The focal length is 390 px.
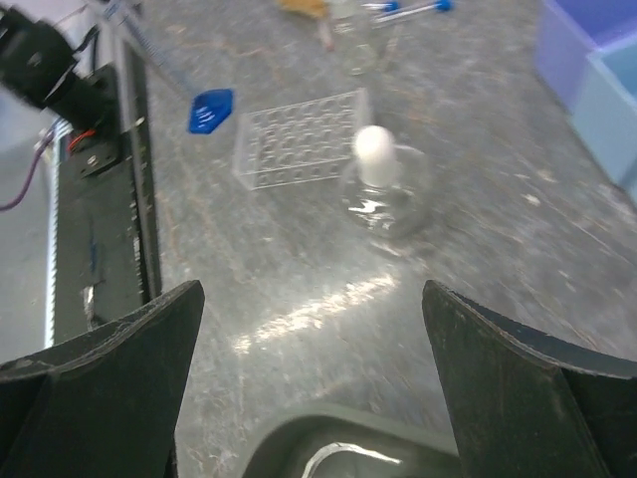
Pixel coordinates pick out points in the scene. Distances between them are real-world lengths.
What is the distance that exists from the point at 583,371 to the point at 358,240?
0.284 m

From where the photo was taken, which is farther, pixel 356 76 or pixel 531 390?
pixel 356 76

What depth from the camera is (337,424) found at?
0.263m

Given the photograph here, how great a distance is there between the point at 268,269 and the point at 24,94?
34.9 centimetres

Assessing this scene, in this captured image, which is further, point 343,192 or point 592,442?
point 343,192

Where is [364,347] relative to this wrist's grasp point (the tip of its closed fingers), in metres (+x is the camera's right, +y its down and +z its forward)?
(0.040, 0.065, 0.162)

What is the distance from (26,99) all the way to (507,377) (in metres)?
0.551

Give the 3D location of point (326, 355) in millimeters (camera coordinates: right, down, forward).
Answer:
(8, 94, 319)

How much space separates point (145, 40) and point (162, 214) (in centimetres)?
32.9

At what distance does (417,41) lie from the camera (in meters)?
0.415

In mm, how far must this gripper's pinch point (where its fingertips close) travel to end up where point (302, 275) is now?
205

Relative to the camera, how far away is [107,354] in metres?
0.084

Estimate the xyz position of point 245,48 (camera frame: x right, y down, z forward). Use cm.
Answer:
(-9.3, -24.9, 50.4)

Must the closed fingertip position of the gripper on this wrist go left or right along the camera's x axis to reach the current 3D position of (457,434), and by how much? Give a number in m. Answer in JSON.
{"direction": "right", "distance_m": 0.044}

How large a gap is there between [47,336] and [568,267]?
1.663ft

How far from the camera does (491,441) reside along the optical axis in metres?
0.094

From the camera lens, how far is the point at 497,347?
0.089 meters

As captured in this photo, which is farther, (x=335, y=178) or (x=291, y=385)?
(x=335, y=178)

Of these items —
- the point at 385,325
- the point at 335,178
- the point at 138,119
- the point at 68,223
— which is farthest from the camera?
the point at 138,119

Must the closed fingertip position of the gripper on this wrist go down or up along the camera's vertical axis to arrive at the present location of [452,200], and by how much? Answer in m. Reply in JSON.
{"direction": "up", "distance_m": 0.054}

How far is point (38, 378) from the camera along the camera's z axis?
0.216ft

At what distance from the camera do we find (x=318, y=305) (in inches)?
13.28

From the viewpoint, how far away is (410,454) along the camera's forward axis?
26.4cm

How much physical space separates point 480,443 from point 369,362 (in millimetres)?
210

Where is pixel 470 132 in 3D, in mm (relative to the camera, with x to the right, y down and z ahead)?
(140, -97, 353)

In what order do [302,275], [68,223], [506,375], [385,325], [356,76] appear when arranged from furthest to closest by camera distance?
[68,223] > [356,76] > [302,275] > [385,325] > [506,375]

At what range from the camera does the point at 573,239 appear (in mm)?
291
